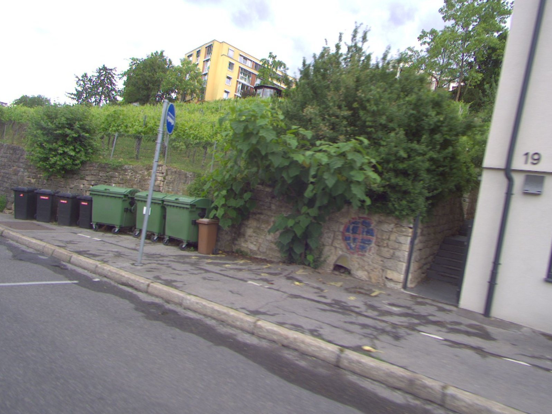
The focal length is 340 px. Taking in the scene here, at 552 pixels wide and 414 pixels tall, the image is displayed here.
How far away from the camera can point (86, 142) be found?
41.4ft

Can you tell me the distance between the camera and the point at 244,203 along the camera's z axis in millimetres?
9274

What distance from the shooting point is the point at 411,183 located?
718cm

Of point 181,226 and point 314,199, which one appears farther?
point 181,226

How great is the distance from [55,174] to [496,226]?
13695mm

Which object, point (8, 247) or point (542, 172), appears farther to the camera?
point (8, 247)

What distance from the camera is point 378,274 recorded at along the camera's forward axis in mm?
7505

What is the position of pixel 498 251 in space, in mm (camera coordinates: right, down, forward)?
(4035, 775, 5991)

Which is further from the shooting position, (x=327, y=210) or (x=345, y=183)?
(x=327, y=210)

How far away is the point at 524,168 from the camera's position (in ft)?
19.4

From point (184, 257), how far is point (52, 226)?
568 cm

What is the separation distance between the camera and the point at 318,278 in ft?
25.5

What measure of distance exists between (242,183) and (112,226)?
4.68 metres

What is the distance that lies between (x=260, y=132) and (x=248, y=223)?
11.4 feet

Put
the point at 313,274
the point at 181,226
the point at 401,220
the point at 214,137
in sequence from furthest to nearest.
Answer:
the point at 214,137 > the point at 181,226 > the point at 313,274 > the point at 401,220

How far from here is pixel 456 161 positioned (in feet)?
24.6

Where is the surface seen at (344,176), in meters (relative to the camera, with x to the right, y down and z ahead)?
(1.23, -0.53, 6.08)

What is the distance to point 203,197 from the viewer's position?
10.0 meters

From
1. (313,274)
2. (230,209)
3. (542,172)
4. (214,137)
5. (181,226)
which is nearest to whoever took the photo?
(542,172)

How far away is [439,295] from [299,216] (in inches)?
145

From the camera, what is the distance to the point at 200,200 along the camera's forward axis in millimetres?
9468

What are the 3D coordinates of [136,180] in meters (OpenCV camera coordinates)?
(-4.93, -0.89, 12.30)

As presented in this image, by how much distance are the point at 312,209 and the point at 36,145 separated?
10.7m
